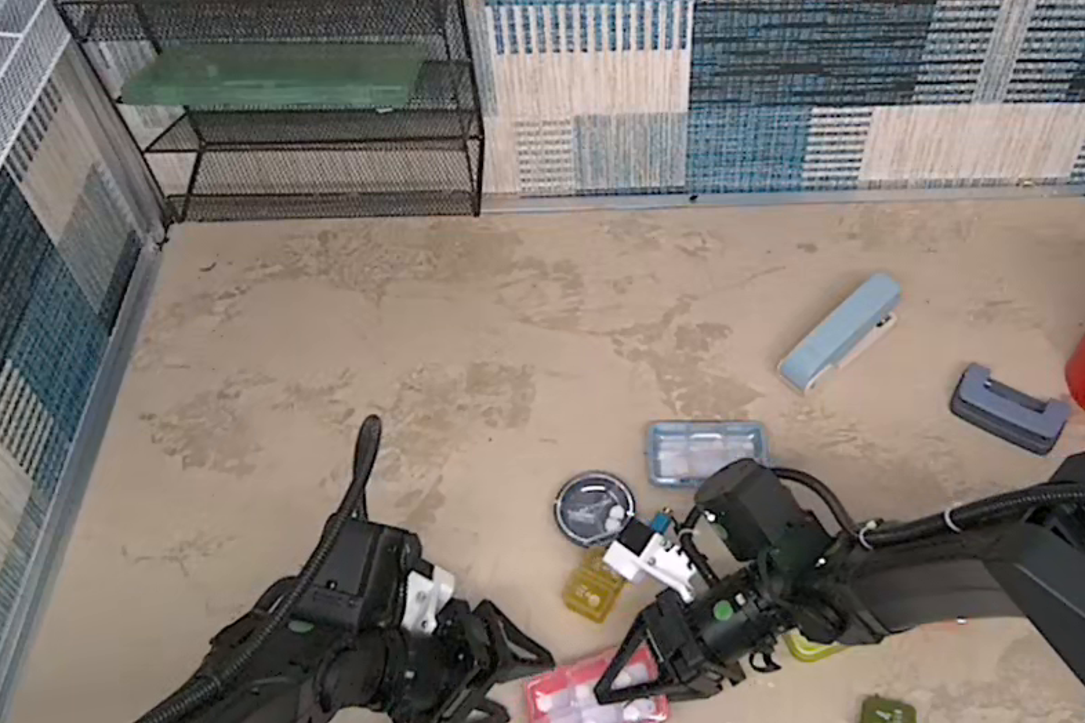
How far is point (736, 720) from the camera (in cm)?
85.4
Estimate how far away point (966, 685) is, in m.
0.877
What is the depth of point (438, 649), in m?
0.770
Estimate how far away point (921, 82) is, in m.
1.162
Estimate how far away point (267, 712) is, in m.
0.579
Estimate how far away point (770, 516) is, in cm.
77.6
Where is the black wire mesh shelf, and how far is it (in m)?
(269, 53), 1.087 m
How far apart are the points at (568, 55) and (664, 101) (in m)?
0.123
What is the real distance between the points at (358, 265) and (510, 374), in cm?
23.9
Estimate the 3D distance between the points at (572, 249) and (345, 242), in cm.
26.1
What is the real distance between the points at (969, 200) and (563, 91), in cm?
49.3
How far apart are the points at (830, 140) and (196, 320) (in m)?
0.742
